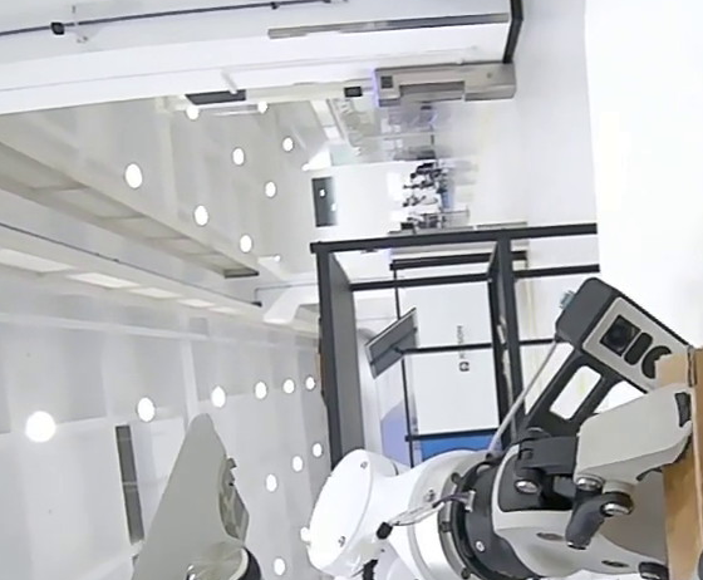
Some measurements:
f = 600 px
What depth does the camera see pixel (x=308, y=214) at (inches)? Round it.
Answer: Looks like 248 in.
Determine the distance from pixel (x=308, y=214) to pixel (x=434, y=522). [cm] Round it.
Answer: Roughly 610 cm in a straight line.
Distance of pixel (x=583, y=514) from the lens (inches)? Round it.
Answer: Approximately 8 in.
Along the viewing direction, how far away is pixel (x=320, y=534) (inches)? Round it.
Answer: I'd estimate 14 in.
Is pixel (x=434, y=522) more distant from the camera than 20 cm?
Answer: Yes.
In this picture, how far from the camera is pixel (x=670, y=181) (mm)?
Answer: I'd say 379 mm.
